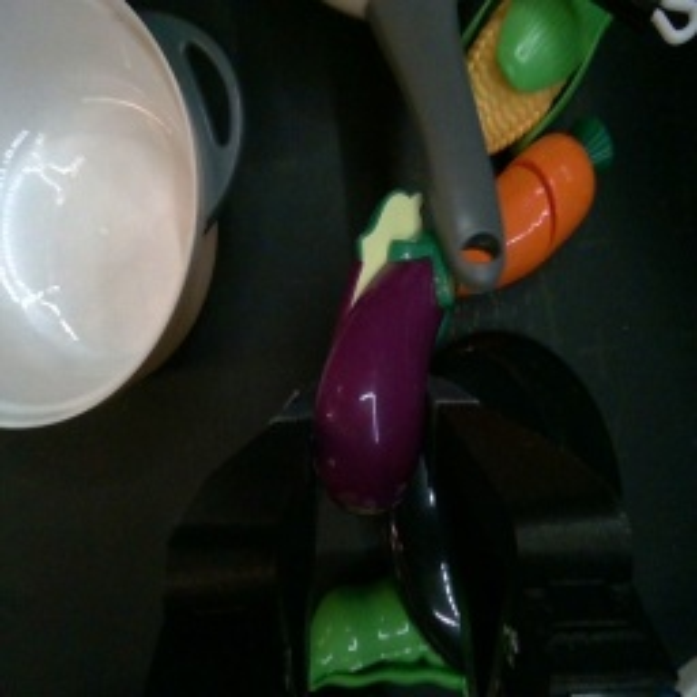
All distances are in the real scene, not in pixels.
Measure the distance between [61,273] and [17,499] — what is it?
8.0 centimetres

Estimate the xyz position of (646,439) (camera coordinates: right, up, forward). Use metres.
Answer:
(0.145, -0.034, 0.207)

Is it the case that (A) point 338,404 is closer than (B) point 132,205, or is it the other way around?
(A) point 338,404

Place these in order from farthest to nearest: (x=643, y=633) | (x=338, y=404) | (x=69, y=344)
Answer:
1. (x=69, y=344)
2. (x=338, y=404)
3. (x=643, y=633)

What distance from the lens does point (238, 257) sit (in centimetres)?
20.3

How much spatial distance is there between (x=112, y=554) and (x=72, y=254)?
0.340ft

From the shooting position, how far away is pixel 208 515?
7.5 centimetres

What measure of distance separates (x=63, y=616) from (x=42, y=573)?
0.018 metres

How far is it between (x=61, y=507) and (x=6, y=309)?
0.070 meters

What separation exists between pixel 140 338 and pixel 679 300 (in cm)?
26.3

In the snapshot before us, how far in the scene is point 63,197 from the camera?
189 millimetres

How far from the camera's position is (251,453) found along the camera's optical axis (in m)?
0.096

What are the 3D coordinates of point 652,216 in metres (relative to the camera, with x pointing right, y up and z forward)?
(0.155, 0.050, 0.217)

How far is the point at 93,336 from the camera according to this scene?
0.189 metres

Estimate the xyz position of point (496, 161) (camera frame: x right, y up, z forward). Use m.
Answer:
(0.067, 0.063, 0.195)

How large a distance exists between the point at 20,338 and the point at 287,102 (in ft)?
0.459

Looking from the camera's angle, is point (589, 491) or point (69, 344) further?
point (69, 344)

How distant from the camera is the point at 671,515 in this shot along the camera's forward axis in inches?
8.16

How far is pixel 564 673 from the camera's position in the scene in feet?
0.203

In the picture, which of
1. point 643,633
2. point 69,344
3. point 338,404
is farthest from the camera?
point 69,344

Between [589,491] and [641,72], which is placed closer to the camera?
[589,491]

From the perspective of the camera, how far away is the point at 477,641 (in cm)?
9.8

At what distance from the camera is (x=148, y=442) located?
19.7 cm
